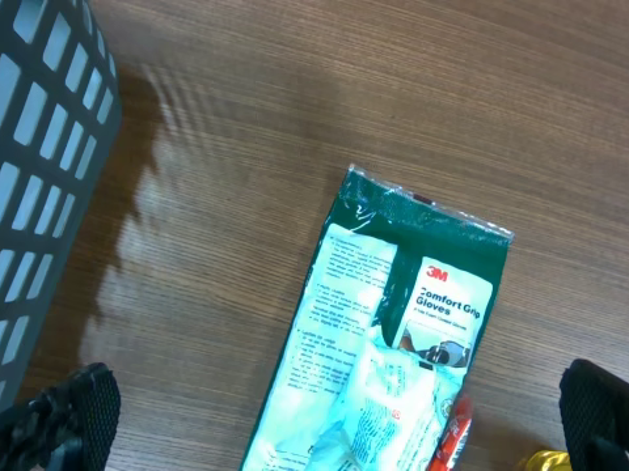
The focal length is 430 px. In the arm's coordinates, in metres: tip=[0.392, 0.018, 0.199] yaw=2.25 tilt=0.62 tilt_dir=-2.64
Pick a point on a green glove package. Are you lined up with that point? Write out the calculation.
Green glove package: pixel (401, 283)
Spot straight below the gripper: (303, 328)
Error right in the picture ≈ 0.069 m
Error up in the picture ≈ 0.032 m
Picture right, in the arm's axes = (cos(yaw), sin(yaw)) = (cos(2.25), sin(2.25)) = (-0.628, 0.778)
Picture up, in the arm's axes = (-sin(yaw), cos(yaw)) = (-0.778, -0.628)
Move = error right × picture right + error up × picture up = 0.069 × (-0.628, 0.778) + 0.032 × (-0.778, -0.628) = (-0.068, 0.034) m
New position = tip + move = (0.392, 0.018) + (-0.068, 0.034) = (0.324, 0.052) m
Distance to move = √((-0.068)² + 0.034²) = 0.076 m
Lined up (within 0.02 m)? 0.076 ≥ 0.02, so no
